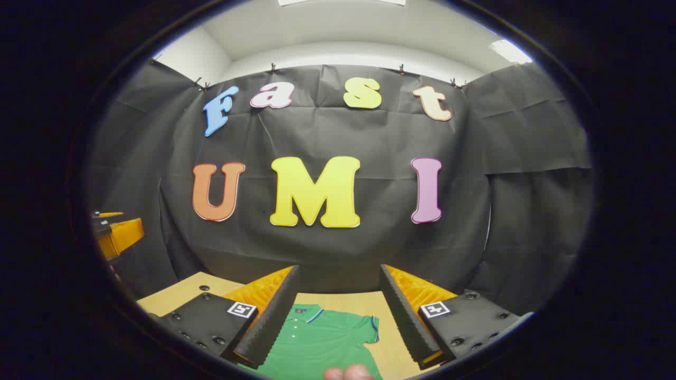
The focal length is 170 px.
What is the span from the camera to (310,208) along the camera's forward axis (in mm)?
634

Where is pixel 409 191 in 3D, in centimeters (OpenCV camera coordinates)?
(28.4, -1.4, 64.3)

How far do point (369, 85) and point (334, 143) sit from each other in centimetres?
45.7

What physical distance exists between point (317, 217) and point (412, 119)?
68.0 centimetres

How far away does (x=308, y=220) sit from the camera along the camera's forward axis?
630 millimetres

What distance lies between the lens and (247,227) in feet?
1.994

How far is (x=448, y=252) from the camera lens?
2.068ft

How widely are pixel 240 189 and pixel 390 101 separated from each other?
0.842 m

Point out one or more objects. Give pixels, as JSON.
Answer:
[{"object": "table", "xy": [174, 295]}, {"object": "shirt", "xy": [322, 340]}]

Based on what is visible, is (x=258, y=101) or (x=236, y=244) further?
(x=258, y=101)

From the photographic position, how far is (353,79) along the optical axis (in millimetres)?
706

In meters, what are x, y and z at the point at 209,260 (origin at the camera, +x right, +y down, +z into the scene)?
(-0.615, 0.357, 0.569)

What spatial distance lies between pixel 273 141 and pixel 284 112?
169 millimetres

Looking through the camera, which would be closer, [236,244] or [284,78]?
[236,244]

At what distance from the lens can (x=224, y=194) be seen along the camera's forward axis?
595 mm

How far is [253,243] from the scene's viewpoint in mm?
605

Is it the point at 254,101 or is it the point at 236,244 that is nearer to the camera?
the point at 236,244

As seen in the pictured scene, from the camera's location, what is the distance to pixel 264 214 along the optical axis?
24.60 inches
